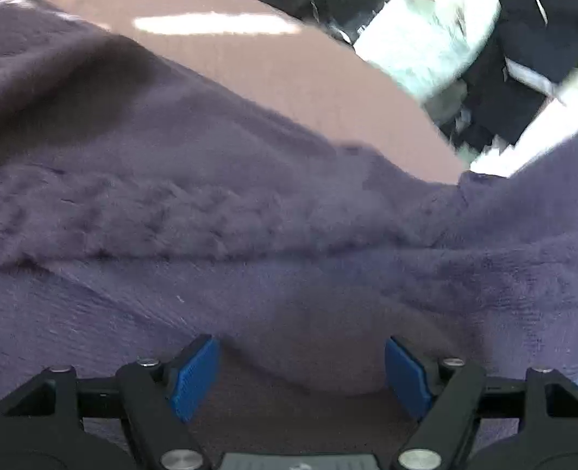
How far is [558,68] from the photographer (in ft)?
3.652

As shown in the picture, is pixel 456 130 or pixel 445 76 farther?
pixel 456 130

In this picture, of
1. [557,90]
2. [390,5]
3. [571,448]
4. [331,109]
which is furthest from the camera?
[557,90]

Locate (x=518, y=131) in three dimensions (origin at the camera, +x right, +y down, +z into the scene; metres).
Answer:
(0.912, -0.423, 1.404)

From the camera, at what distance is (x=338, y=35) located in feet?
3.591

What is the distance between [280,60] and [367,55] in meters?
0.669

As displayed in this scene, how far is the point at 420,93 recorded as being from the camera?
1167mm

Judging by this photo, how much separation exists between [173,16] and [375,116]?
0.303m

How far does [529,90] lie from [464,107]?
30.2 centimetres

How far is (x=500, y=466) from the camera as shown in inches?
2.05

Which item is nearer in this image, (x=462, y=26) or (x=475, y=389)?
(x=475, y=389)

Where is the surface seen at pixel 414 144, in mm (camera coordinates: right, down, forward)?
(186, -136, 576)

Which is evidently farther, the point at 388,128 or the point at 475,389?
the point at 388,128

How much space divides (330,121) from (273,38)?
194 mm

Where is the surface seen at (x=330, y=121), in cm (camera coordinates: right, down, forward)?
(4.5, -12.6, 43.6)

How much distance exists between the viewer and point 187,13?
1.413ft

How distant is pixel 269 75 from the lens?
42.8cm

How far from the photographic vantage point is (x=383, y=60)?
1.050 meters

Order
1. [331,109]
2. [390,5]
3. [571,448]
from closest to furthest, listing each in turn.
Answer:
[571,448], [331,109], [390,5]

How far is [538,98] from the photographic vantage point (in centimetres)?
128.7

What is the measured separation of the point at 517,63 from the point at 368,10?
0.618 metres

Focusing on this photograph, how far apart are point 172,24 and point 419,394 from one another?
16.91 inches

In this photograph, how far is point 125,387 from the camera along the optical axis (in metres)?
0.086
